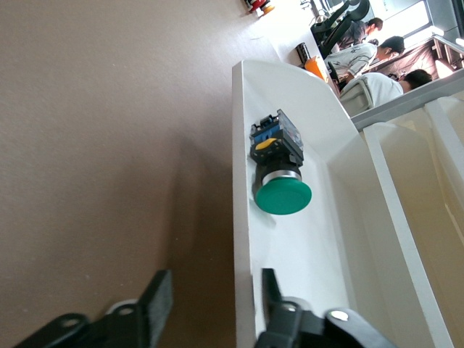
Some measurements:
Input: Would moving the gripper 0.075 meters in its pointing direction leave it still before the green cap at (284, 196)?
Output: no
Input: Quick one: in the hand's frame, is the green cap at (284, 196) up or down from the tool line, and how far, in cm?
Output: For the arm to point straight at the green cap at (284, 196), its up/down shift in the gripper frame is 4.6 centimeters up.
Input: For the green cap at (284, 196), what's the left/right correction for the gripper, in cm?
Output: 4.5 centimeters right to line up with the green cap at (284, 196).
